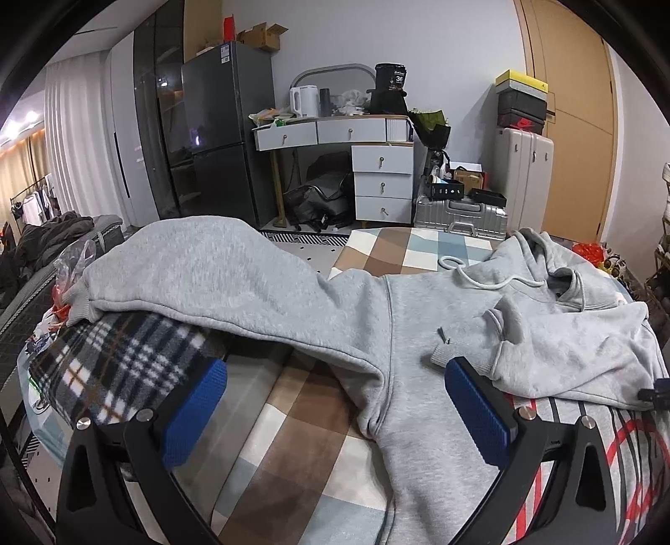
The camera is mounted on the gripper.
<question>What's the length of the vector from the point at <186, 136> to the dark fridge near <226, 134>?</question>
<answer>I'd say 44.7 centimetres.</answer>
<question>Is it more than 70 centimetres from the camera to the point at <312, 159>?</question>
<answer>Yes</answer>
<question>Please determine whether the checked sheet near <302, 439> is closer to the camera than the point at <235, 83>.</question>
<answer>Yes</answer>
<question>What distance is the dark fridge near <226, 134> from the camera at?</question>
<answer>Approximately 130.8 centimetres.</answer>
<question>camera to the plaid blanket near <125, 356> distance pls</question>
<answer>12.4 centimetres from the camera.</answer>
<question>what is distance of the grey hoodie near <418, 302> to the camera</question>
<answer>32.6 centimetres.</answer>
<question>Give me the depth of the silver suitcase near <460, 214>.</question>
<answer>The camera is 101.6 centimetres from the silver suitcase near <460, 214>.</answer>
